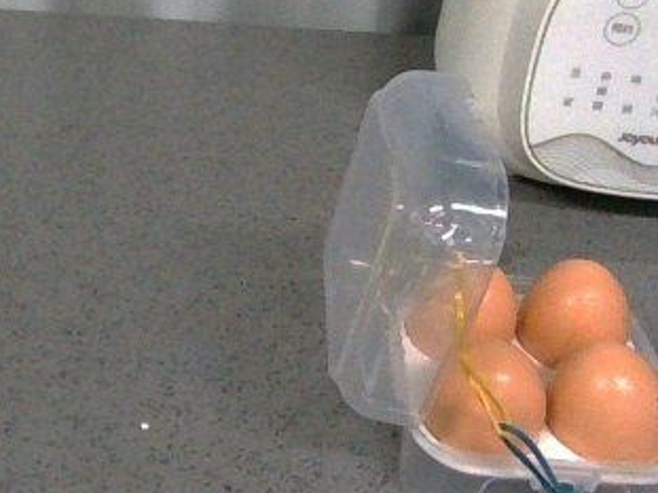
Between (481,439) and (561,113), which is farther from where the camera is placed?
(561,113)

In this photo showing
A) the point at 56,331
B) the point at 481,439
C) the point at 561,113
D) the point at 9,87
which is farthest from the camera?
the point at 9,87

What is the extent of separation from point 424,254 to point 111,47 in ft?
1.614

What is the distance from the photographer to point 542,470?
0.919ft

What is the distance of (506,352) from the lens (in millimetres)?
296

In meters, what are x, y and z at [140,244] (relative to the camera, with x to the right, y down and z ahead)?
(-0.095, -0.001, 0.422)

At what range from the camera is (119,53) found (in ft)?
2.098

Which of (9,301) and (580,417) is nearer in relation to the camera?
(580,417)

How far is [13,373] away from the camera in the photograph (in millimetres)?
339

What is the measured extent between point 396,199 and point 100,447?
0.519 feet

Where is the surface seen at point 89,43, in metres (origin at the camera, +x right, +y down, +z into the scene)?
(-0.192, -0.163, 0.656)

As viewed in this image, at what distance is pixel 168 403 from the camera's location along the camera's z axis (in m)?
0.335

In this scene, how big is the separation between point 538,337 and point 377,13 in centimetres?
42.9

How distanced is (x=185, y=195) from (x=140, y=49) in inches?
9.28

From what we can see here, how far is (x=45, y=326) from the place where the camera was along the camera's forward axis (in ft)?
1.194

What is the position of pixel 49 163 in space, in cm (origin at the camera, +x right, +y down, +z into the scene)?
(-16.4, -4.8, 48.2)

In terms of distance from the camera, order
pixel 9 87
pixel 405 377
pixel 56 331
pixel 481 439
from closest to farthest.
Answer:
pixel 405 377
pixel 481 439
pixel 56 331
pixel 9 87

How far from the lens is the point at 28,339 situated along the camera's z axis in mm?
355

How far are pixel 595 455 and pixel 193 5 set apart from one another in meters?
0.517

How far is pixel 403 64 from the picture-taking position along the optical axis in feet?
2.189

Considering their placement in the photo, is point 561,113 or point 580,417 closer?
point 580,417

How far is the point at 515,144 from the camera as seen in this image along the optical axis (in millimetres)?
468

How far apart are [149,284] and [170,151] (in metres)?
0.138
